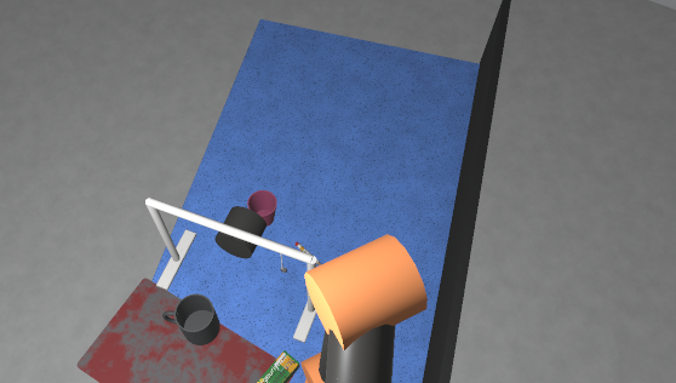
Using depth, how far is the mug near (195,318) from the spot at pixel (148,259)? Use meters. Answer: 0.79
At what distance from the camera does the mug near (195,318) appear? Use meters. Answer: 1.46
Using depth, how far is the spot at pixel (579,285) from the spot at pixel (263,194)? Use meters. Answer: 1.25
